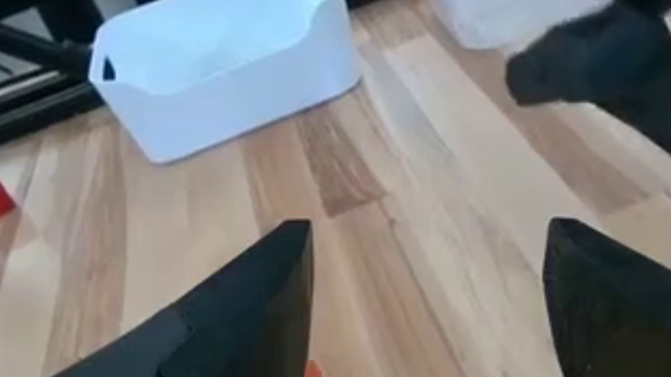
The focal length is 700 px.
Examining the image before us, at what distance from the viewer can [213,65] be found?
0.622 m

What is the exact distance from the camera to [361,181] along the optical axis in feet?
1.471

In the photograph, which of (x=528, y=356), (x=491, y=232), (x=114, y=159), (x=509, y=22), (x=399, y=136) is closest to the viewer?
(x=528, y=356)

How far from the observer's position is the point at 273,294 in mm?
80

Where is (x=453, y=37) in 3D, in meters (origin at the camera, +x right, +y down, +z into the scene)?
(0.097, -0.125, 0.561)

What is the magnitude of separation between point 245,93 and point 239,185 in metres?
0.073

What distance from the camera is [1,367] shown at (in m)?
0.417

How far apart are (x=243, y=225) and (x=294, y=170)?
0.185 ft

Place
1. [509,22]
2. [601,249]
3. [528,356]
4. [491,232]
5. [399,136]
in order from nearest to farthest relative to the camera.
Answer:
[601,249]
[528,356]
[491,232]
[399,136]
[509,22]

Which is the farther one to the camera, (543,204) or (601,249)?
(543,204)

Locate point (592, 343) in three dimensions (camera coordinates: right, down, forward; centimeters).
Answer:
(3.2, 1.9, 8.7)

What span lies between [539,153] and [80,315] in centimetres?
29.4

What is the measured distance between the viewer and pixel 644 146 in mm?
391

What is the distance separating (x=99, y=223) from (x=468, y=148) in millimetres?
266

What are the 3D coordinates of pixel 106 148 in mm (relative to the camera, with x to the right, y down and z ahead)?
(-193, -34, 591)

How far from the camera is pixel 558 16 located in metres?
0.523

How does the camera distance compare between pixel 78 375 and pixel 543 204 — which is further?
pixel 543 204

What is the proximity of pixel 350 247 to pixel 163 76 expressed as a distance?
0.962 ft

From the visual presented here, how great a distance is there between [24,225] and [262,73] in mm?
214

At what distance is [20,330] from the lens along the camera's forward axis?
438mm

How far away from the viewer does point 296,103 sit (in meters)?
0.531

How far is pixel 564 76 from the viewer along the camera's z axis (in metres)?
0.257

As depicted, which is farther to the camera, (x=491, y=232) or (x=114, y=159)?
(x=114, y=159)
